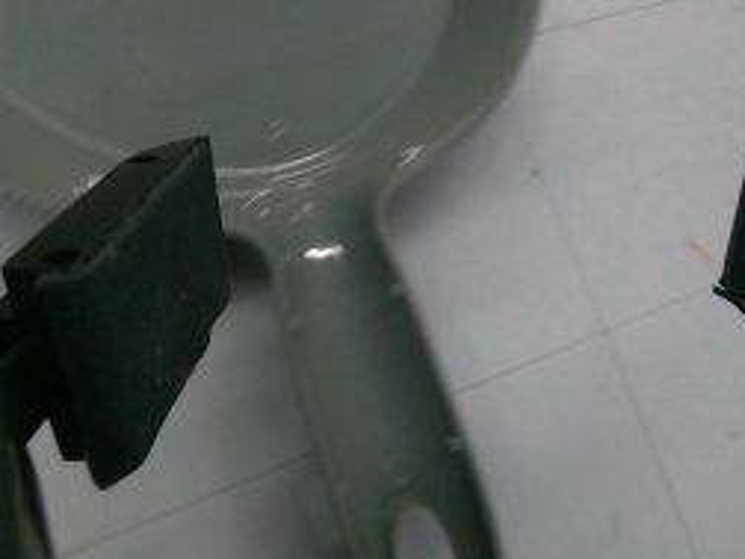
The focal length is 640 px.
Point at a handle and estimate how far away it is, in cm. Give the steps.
Location: (379, 409)
Endpoints: (317, 437), (444, 397)
Size in the image = √((444 − 317)² + (437 − 397)²) = 133 px
Actual size ≈ 3.3 cm
Distance from the camera = focal length × actual size / size in the image = 640 × 3.3 / 133 = 15.9 cm
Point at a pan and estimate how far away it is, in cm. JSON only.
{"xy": [69, 22], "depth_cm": 16.9}
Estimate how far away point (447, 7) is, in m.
0.195
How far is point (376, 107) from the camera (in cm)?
18.2
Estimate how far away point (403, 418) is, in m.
0.161
